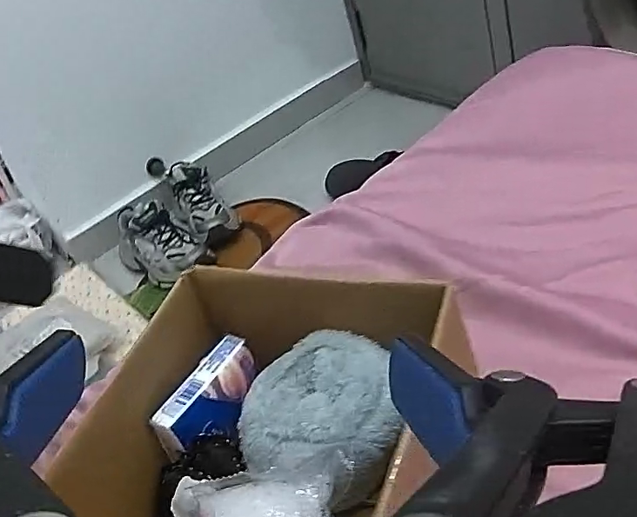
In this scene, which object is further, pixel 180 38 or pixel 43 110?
pixel 180 38

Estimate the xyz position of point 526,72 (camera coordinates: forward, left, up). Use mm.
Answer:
(617, -215, 182)

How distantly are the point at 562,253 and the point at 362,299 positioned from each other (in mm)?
173

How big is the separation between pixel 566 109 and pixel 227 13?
1.075 metres

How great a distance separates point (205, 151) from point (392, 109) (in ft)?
1.600

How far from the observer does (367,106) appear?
5.444 feet

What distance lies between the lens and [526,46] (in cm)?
128.9

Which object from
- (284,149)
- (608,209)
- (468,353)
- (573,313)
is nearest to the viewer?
(468,353)

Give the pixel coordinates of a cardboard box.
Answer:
(436,328)

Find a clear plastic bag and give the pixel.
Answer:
[271, 501]

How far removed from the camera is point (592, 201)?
448 mm

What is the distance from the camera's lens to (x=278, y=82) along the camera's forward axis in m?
1.589

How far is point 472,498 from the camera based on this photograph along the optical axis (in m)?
0.067

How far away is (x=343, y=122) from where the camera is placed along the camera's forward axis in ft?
5.325

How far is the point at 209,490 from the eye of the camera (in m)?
0.297

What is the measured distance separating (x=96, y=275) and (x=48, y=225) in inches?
7.60

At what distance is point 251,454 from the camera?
0.301 m

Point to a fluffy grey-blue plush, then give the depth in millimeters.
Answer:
[323, 406], 296 millimeters

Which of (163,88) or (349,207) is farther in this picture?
(163,88)

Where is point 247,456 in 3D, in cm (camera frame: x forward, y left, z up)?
(30.7, 3.3, -9.7)
